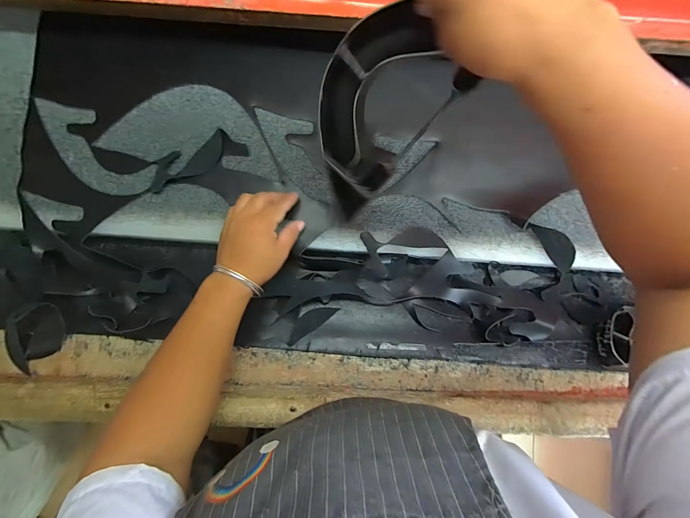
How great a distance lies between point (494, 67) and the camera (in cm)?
20.5

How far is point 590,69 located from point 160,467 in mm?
454

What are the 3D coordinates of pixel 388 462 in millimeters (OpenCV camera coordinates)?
(31, 145, 220)

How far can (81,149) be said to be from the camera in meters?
0.43

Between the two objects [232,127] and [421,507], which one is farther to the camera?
[232,127]

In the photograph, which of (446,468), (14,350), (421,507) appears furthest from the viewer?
(14,350)

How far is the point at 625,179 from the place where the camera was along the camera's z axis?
204mm

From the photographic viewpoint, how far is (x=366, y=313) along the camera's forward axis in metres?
0.45

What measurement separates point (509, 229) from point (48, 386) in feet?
2.08

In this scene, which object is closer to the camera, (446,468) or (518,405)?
(446,468)

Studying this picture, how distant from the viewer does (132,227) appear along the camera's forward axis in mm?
421

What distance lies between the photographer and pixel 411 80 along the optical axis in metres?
0.46

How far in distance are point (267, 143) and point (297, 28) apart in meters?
0.15

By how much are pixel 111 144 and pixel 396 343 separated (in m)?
0.49

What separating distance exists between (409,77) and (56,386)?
0.62m

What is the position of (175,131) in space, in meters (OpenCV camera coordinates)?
(-0.240, -0.180, 0.437)

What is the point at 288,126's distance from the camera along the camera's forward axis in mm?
443

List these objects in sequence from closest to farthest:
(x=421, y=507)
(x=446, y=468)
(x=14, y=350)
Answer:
(x=421, y=507), (x=446, y=468), (x=14, y=350)

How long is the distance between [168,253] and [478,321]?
1.530 ft

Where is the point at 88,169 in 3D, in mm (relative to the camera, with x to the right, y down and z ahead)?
(-354, -125, 426)

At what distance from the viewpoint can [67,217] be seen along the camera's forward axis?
414 mm

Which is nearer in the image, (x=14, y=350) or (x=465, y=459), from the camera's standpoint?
(x=465, y=459)

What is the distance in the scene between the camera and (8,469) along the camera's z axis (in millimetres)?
963
